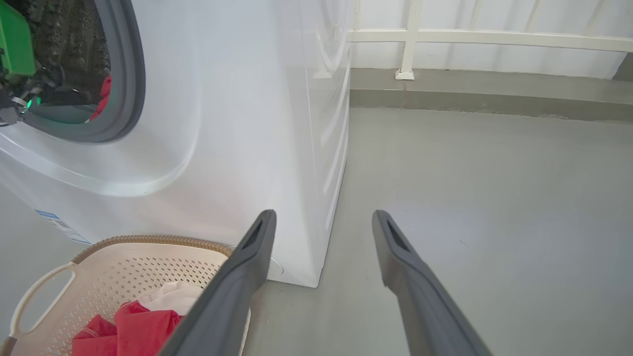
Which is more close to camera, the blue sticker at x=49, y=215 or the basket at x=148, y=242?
basket

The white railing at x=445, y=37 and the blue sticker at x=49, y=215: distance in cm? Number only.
129.6

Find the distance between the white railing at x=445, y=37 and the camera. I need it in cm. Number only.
89.6

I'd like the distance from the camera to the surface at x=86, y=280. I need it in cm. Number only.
38.7

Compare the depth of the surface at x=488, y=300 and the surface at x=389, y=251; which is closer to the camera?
surface at x=389, y=251

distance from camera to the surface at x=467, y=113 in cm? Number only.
93.7

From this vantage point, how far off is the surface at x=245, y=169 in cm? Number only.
26.1

